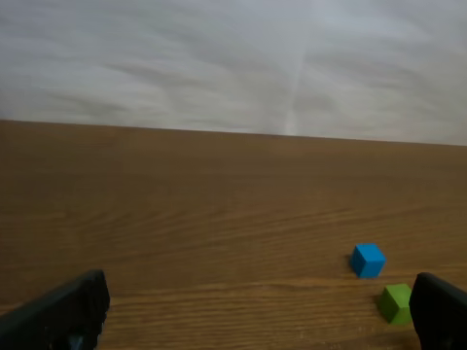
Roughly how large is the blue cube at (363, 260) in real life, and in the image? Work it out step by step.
Physical span ≈ 3.7 cm
Edges: (350, 260), (384, 260)
Apparent span = 384 − 350 = 34 px
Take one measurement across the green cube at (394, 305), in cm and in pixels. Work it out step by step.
Physical span ≈ 3.7 cm
Edges: (394, 285), (394, 324)
Apparent span = 324 − 285 = 39 px
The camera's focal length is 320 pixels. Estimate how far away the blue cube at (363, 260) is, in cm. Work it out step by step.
Distance from the camera = focal length × physical span ÷ apparent span = 320 × 3.7 ÷ 34 = 34.8 cm
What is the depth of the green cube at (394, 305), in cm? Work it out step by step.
Distance from the camera = focal length × physical span ÷ apparent span = 320 × 3.7 ÷ 39 = 30.4 cm
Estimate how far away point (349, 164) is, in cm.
61.7
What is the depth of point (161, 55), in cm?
54.8
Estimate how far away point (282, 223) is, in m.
0.424
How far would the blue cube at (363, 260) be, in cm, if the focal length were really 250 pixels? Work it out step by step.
Distance from the camera = focal length × physical span ÷ apparent span = 250 × 3.7 ÷ 34 = 27.2 cm
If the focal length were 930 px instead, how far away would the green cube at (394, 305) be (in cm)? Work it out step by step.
Distance from the camera = focal length × physical span ÷ apparent span = 930 × 3.7 ÷ 39 = 88.2 cm
